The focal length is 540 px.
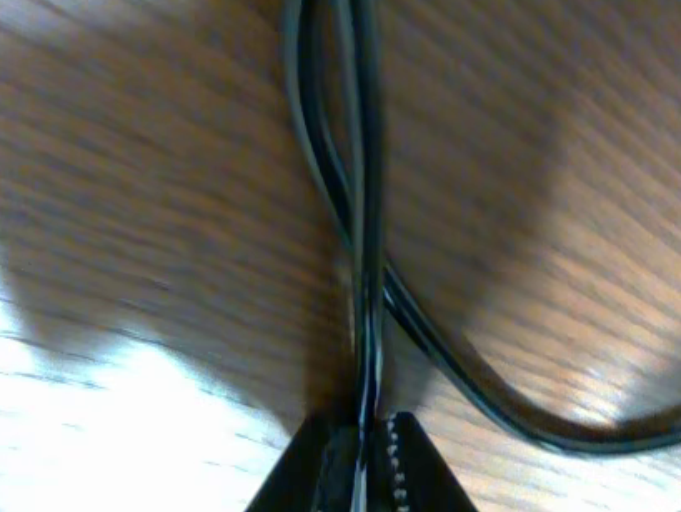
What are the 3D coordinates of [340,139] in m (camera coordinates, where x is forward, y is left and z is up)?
(0.070, 0.000, 0.015)

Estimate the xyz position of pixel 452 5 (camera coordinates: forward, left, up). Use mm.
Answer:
(65, -14, 30)

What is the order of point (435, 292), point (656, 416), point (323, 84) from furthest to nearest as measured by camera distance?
point (656, 416)
point (435, 292)
point (323, 84)

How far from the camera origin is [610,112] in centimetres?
7.7

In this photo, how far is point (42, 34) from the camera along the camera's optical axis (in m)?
0.058

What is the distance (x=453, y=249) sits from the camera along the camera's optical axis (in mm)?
83

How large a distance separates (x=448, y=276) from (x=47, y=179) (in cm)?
5.7

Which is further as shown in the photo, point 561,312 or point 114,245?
point 561,312

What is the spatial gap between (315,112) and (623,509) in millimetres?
130

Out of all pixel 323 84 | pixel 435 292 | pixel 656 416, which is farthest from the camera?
pixel 656 416

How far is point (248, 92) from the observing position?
0.065m

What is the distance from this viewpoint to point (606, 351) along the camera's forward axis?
10.2cm

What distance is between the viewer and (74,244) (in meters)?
0.070

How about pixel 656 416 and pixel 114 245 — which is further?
pixel 656 416

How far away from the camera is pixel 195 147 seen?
0.221 feet

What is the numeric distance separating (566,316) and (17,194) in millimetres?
86

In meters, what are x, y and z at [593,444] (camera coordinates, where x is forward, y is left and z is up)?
(0.116, -0.056, -0.041)

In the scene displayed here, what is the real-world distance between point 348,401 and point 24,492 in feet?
0.180

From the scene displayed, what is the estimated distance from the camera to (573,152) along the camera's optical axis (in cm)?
7.9

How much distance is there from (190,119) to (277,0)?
17 millimetres

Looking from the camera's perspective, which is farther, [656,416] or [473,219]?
[656,416]

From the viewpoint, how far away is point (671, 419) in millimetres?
119
